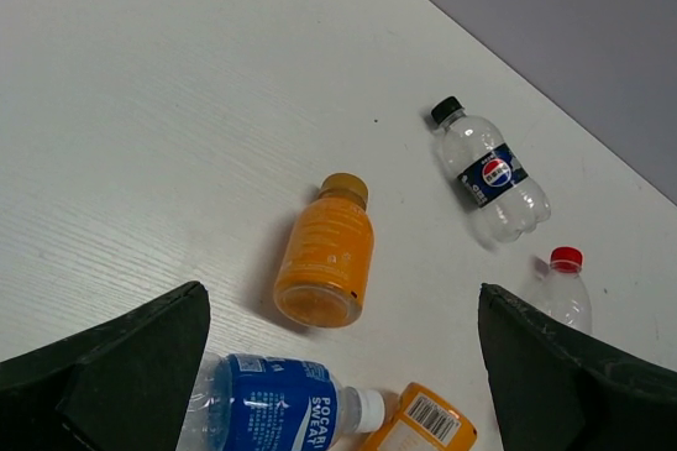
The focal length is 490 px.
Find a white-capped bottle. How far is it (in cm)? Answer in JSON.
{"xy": [257, 408], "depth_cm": 28.1}
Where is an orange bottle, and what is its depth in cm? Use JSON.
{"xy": [323, 278], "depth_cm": 31.5}
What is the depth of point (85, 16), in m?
0.348
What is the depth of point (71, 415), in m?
0.079
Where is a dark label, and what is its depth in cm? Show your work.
Location: (496, 172)
Endpoints: (469, 190), (516, 159)
Span in the image = √((516 - 469)² + (190 - 159)²) = 56 px
Physical span ≈ 5.4 cm
Depth = focal length · physical span / span in the image = 490 · 5.4 / 56 = 47.2 cm
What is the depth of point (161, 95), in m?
0.363
